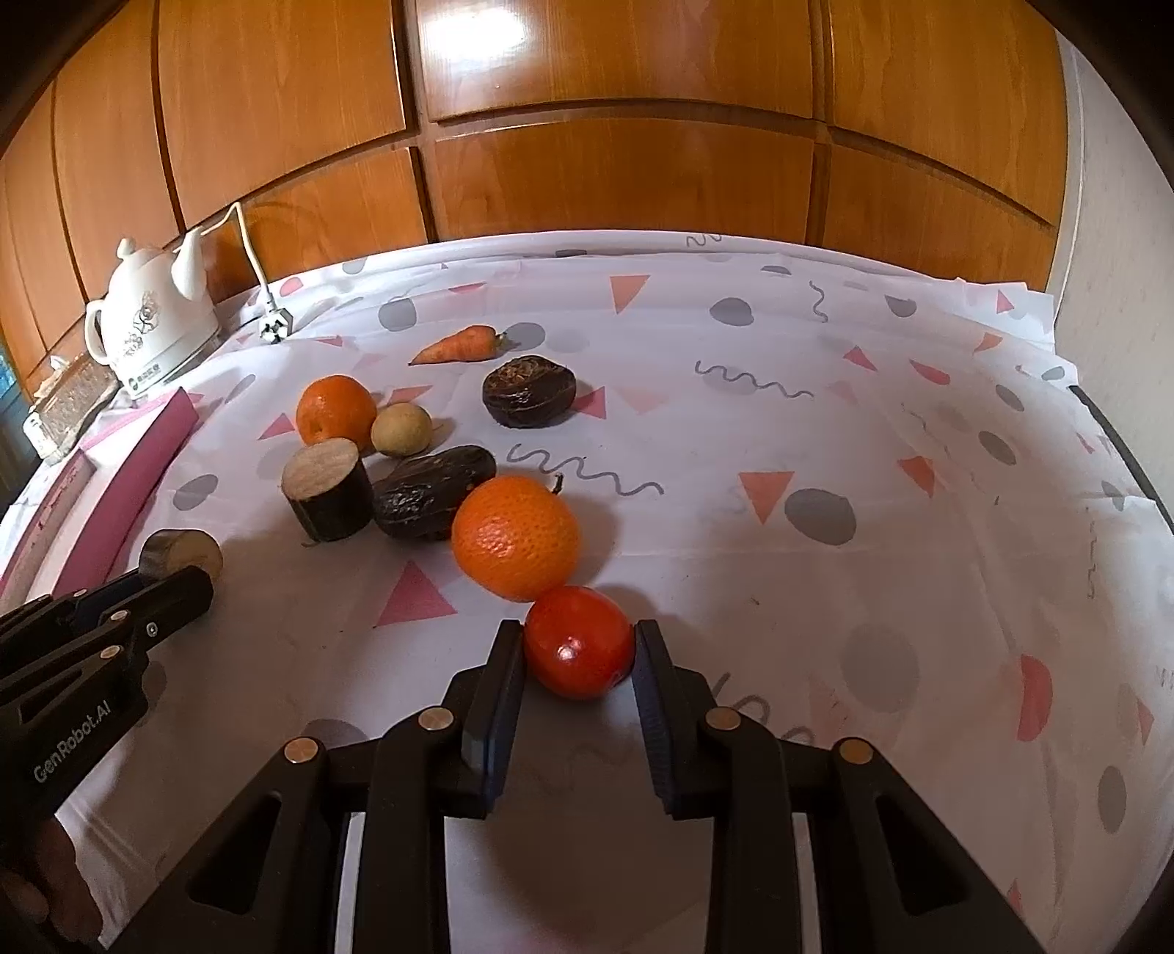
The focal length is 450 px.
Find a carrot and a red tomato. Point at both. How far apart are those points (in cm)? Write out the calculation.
Carrot: at (478, 343), depth ≈ 24.5 cm
Red tomato: at (580, 643), depth ≈ 10.7 cm
Gap in the image plane ≈ 14.2 cm
Depth gap = 24.5 - 10.7 = 13.8 cm
Straight-line distance = sqrt(gap in the image plane^2 + depth gap^2) = sqrt(14.2^2 + 13.8^2) = 19.8 cm
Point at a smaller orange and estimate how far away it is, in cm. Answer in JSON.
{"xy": [336, 405], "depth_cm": 17.9}
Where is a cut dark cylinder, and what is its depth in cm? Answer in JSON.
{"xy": [323, 478], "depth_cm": 14.9}
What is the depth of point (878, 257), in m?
0.338
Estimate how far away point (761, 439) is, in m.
0.190
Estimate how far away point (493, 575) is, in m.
0.125
